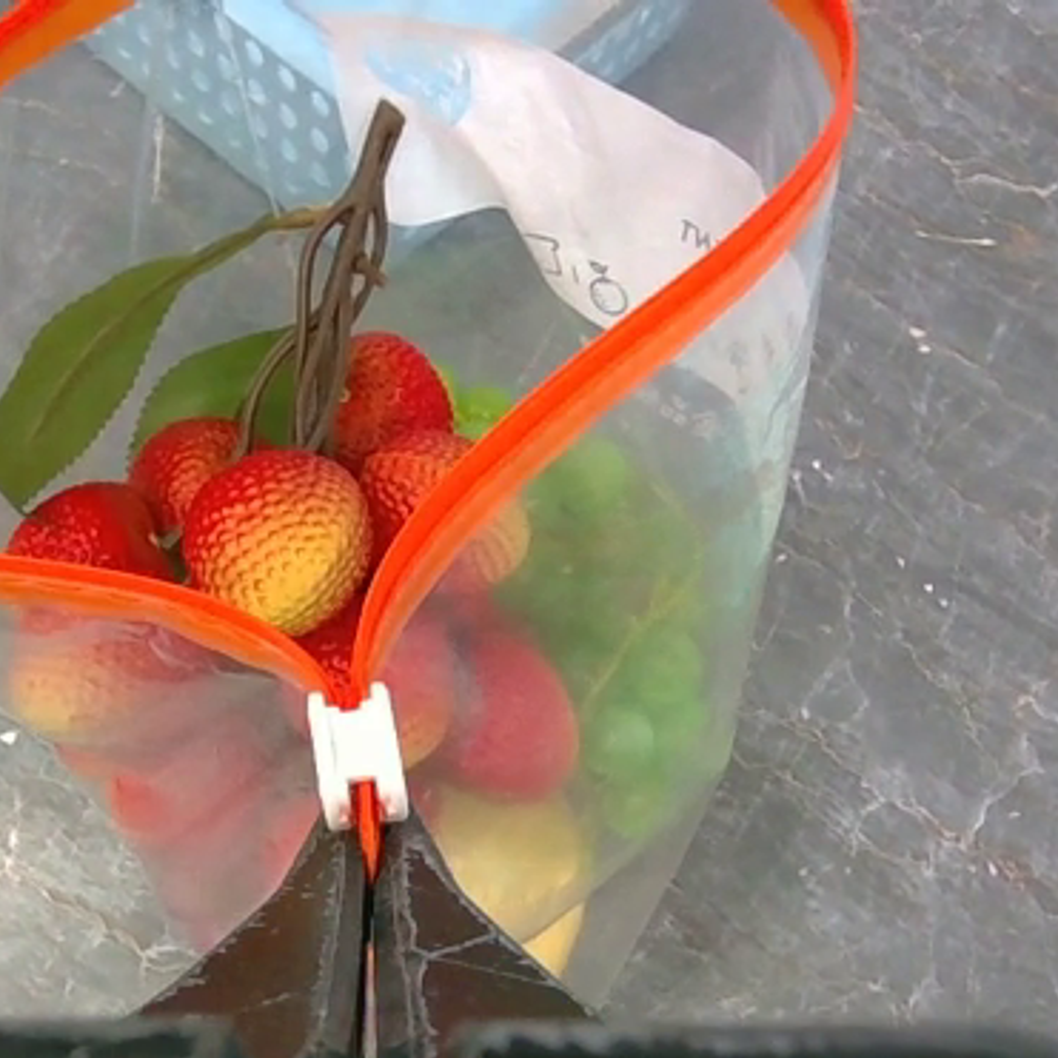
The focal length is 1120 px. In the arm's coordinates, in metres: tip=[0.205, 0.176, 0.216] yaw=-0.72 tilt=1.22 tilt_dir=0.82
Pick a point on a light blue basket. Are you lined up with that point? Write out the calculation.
Light blue basket: at (235, 69)
Where the gripper would land, going straight down: (370, 813)
Error right in the image: about -0.035 m
Error up in the image: about 0.286 m
Image right, in the arm's axes = (cos(yaw), sin(yaw)) = (cos(-0.72), sin(-0.72)) = (0.752, -0.659)
Image up, in the arm's axes = (-sin(yaw), cos(yaw)) = (0.659, 0.752)
Move = error right * image right + error up * image up = -0.035 * (0.752, -0.659) + 0.286 * (0.659, 0.752) = (0.162, 0.238) m
Goal = tip + move = (0.205, 0.176) + (0.162, 0.238) = (0.367, 0.414) m
Distance to move = sqrt(0.162^2 + 0.238^2) = 0.288 m
Lined up (within 0.02 m)? 0.288 >= 0.02, so no
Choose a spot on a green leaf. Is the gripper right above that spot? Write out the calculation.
Green leaf: at (78, 372)
Where the gripper would land, going straight down: (370, 813)
Error right in the image: about -0.057 m
Error up in the image: about 0.108 m
Image right, in the arm's axes = (cos(yaw), sin(yaw)) = (cos(-0.72), sin(-0.72)) = (0.752, -0.659)
Image up, in the arm's axes = (-sin(yaw), cos(yaw)) = (0.659, 0.752)
Move = error right * image right + error up * image up = -0.057 * (0.752, -0.659) + 0.108 * (0.659, 0.752) = (0.028, 0.119) m
Goal = tip + move = (0.205, 0.176) + (0.028, 0.119) = (0.233, 0.295) m
Distance to move = sqrt(0.028^2 + 0.119^2) = 0.122 m
Lined up (within 0.02 m)? 0.122 >= 0.02, so no
